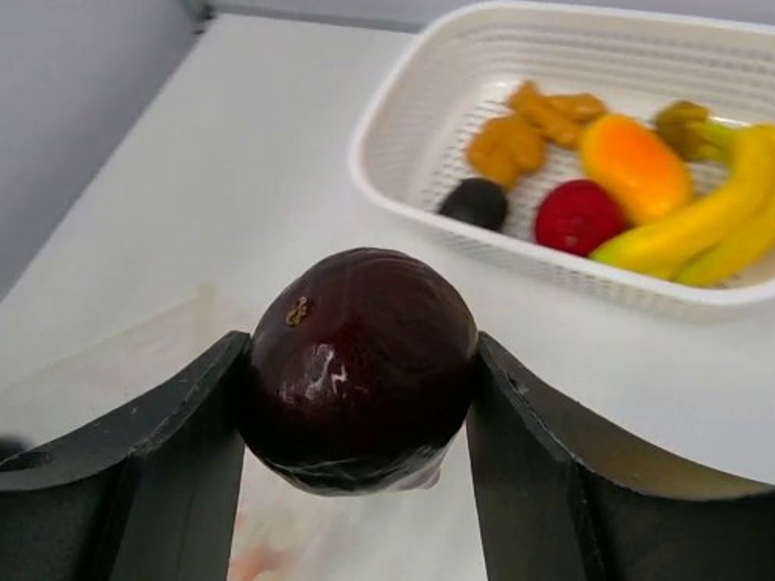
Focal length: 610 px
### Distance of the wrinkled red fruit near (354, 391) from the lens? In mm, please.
The camera is separated from the wrinkled red fruit near (354, 391) by 110mm.

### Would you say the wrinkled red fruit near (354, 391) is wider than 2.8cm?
yep

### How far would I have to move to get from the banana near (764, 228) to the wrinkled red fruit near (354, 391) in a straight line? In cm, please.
The actual distance between the banana near (764, 228) and the wrinkled red fruit near (354, 391) is close to 40cm.

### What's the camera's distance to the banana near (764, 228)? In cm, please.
Looking through the camera, the banana near (764, 228) is about 41cm away.

